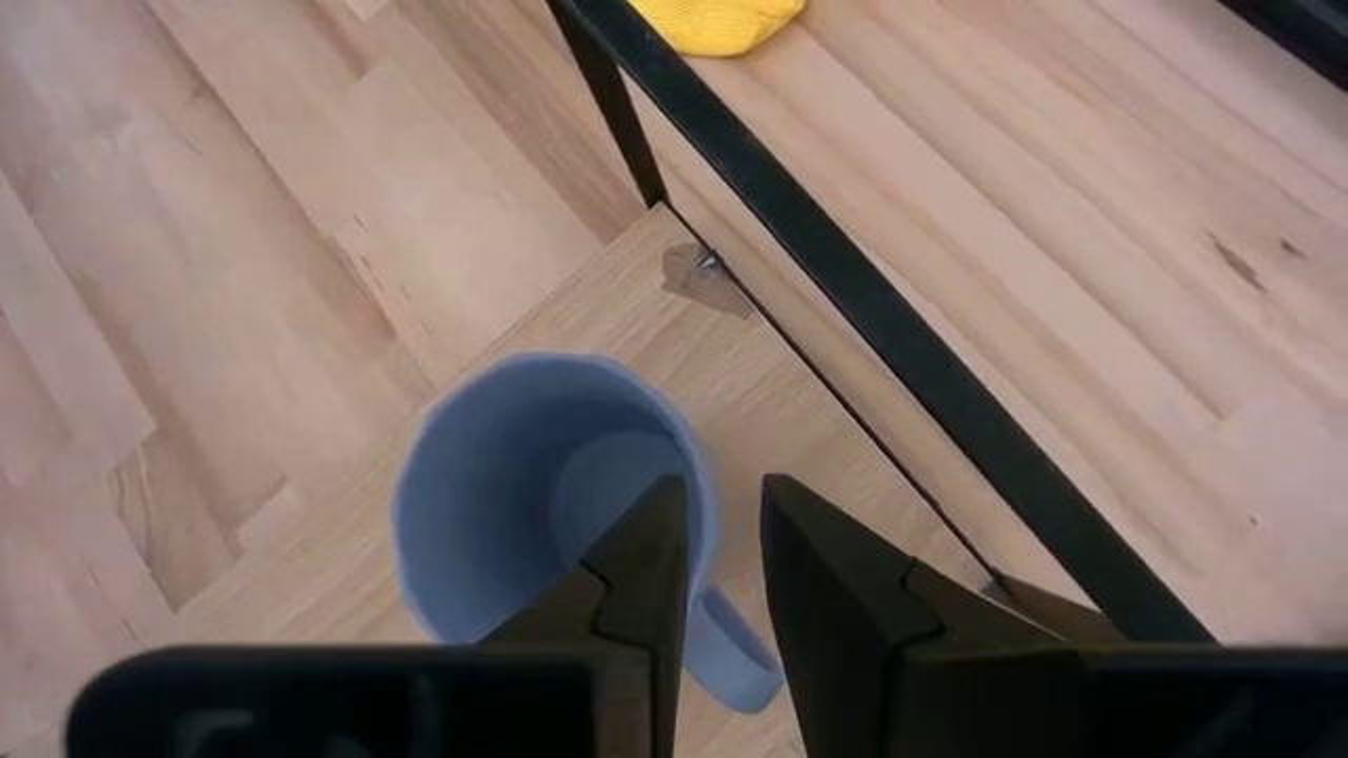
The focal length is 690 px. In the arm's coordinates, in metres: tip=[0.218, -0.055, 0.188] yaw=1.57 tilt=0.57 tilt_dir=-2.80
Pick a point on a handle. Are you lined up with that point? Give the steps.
Handle: at (727, 641)
Going straight down, the gripper lands at: (792, 504)
Gap right in the image ≈ -0.012 m
Gap up in the image ≈ -0.035 m
Image right, in the arm's axes = (cos(yaw), sin(yaw)) = (cos(1.57), sin(1.57)) = (0.001, 1.000)
Image up, in the arm's axes = (-sin(yaw), cos(yaw)) = (-1.000, 0.001)
Move = gap right × image right + gap up × image up = -0.012 × (0.001, 1.000) + (-0.035) × (-1.000, 0.001) = (0.035, -0.012) m
Goal = tip + move = (0.218, -0.055) + (0.035, -0.012) = (0.253, -0.067) m
Distance to move = √(0.035² + (-0.012)²) = 0.037 m
Lined up (within 0.02 m)? 0.037 ≥ 0.02, so no
